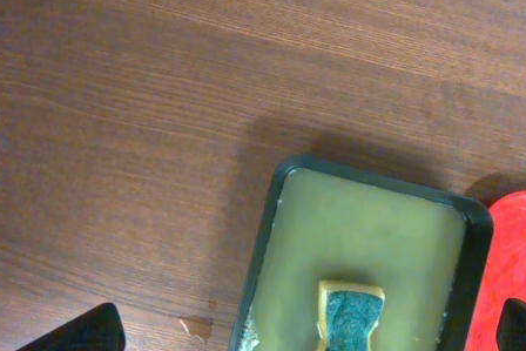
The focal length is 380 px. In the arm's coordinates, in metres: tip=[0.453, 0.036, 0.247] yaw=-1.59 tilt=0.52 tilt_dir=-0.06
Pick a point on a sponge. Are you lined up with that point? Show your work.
Sponge: pixel (350, 302)
Going straight down, the gripper lands at: (305, 243)
Offset right in the picture ~ 0.038 m
Offset up in the picture ~ -0.047 m
Picture right, in the arm's axes = (cos(yaw), sin(yaw)) = (cos(-1.59), sin(-1.59)) = (-0.019, -1.000)
Picture up, in the arm's axes = (-sin(yaw), cos(yaw)) = (1.000, -0.019)
Move = offset right * picture right + offset up * picture up = 0.038 * (-0.019, -1.000) + (-0.047) * (1.000, -0.019) = (-0.048, -0.037) m
New position = tip + move = (0.453, 0.036) + (-0.048, -0.037) = (0.405, -0.001) m
Distance to move = sqrt((-0.048)**2 + (-0.037)**2) = 0.061 m
Lined up (within 0.02 m)? 0.061 >= 0.02, so no
